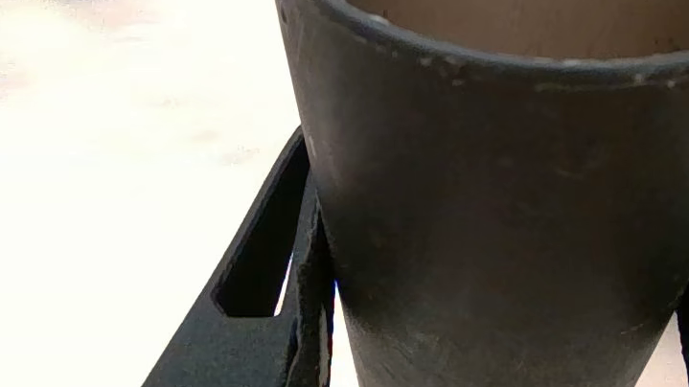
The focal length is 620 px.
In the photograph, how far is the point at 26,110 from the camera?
0.540 metres

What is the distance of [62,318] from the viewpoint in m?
0.357

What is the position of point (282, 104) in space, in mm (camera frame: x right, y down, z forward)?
(-48, -71, 504)

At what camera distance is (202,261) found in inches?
14.75

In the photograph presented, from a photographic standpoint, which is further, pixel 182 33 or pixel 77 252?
pixel 182 33

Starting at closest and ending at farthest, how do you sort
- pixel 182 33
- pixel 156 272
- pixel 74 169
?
pixel 156 272, pixel 74 169, pixel 182 33

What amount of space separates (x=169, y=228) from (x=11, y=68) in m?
0.309

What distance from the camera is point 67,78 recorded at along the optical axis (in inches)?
22.85

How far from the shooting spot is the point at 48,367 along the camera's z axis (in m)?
0.331

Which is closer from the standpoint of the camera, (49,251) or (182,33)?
(49,251)

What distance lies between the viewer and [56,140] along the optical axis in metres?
0.501

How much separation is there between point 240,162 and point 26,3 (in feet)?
1.452

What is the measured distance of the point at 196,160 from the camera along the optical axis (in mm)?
457

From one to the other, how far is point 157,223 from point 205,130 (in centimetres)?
10.4

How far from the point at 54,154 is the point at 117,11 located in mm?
268

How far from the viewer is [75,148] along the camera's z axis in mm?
489

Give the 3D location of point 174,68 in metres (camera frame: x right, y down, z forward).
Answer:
(-0.148, -0.111, 0.574)

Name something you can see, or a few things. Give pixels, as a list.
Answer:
- cup [534, 205]
